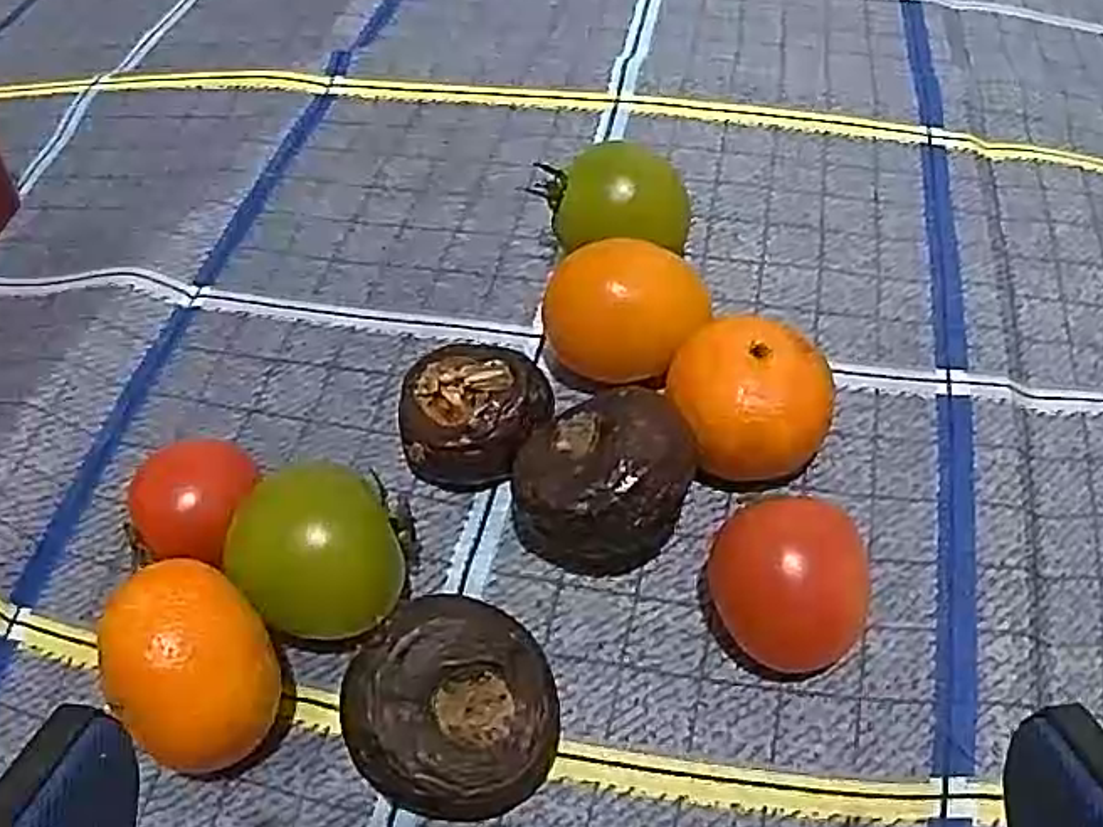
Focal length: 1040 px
What would you say the width of the dark brown wrinkled fruit at x=451, y=695 is?
3.9 centimeters

What would you say the width of the red tomato at x=787, y=565 is?
3.2 centimeters

Tell me the distance between the dark brown wrinkled fruit at x=451, y=695 and the red tomato at x=787, y=565.
6.6 centimeters

